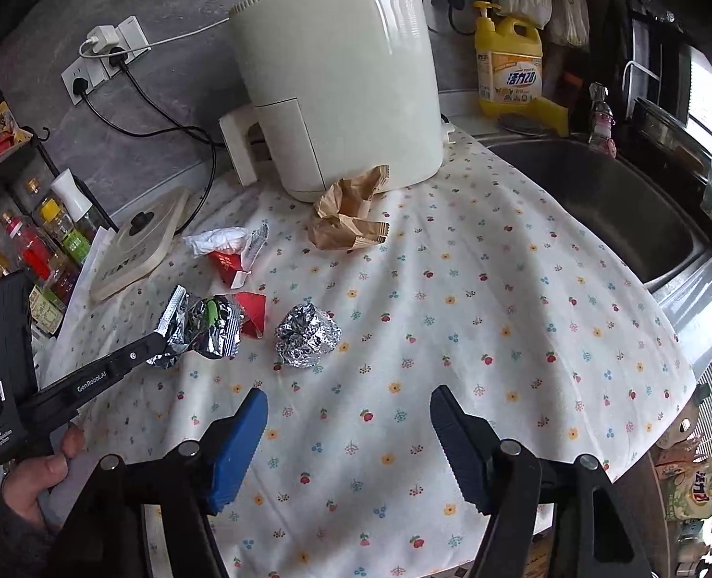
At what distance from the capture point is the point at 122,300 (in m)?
0.307

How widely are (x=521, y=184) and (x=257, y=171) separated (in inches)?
13.13

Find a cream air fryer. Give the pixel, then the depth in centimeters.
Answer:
[342,79], 21.8 centimeters

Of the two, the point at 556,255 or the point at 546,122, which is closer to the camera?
the point at 556,255

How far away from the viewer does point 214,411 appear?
0.640ft

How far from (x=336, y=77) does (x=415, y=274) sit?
193mm

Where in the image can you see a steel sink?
(601, 194)

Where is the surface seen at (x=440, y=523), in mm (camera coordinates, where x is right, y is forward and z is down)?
(48, 118, 126)

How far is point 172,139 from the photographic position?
0.403 meters

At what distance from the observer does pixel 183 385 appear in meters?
0.203

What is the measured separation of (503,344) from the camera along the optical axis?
0.608 ft

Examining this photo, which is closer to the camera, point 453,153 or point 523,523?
point 523,523

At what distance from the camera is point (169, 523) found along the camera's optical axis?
38 millimetres

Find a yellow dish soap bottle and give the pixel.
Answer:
[510, 75]

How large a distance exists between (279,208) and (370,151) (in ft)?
0.440

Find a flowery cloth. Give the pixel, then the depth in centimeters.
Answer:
[490,292], 21.5 centimeters

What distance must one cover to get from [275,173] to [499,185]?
0.996 ft

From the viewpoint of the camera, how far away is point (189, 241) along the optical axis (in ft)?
0.821

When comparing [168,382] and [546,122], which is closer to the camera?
[168,382]

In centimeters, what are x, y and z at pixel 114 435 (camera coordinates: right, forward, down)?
(-23.8, 18.9, 13.8)

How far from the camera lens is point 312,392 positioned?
192 millimetres
